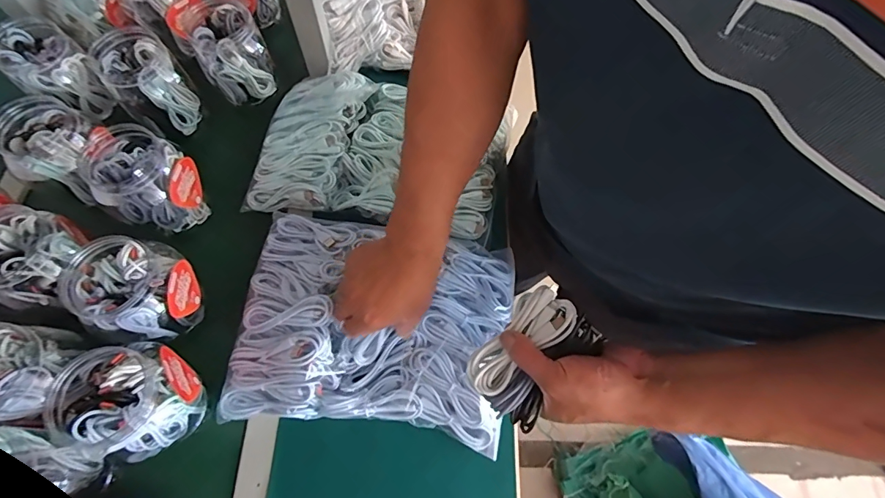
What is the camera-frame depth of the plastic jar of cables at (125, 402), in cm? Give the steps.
Edges: (45, 405), (207, 404)
Real size across the line of sight ≈ 17.6 cm
Size in pixels = √((207 - 45)² + (405 - 404)²) = 162 px
Focal length ≈ 440 px
Depth = focal length × real size / size in pixels = 440 × 17.6 / 162 = 47.8 cm
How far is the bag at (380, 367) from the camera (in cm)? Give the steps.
Edges: (222, 387), (501, 424)
Real size across the line of sight ≈ 35.8 cm
Size in pixels = √((501 - 222)² + (424 - 387)²) = 281 px
Depth = focal length × real size / size in pixels = 440 × 35.8 / 281 = 56.1 cm
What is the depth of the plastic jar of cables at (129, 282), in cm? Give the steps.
Edges: (56, 290), (201, 290)
Real size across the line of sight ≈ 17.3 cm
Size in pixels = 201 - 56 = 145 px
Depth = focal length × real size / size in pixels = 440 × 17.3 / 145 = 52.5 cm
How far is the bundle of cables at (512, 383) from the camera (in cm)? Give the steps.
Edges: (575, 306), (487, 401)
Real size across the line of sight ≈ 11.9 cm
Size in pixels = √((575 - 487)² + (401 - 306)²) = 129 px
Depth = focal length × real size / size in pixels = 440 × 11.9 / 129 = 40.6 cm
